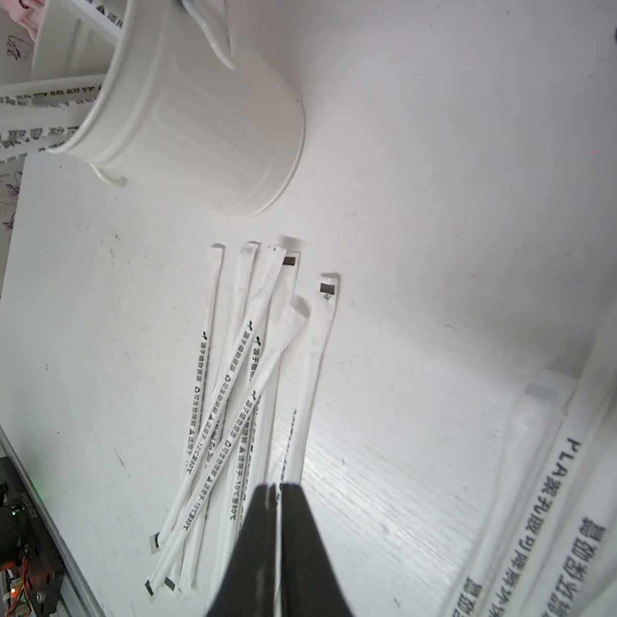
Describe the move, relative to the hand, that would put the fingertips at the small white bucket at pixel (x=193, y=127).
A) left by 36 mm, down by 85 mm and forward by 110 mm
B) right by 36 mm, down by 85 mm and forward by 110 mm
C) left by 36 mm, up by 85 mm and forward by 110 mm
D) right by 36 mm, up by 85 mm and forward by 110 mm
C)
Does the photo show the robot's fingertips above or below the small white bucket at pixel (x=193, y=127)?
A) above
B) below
B)
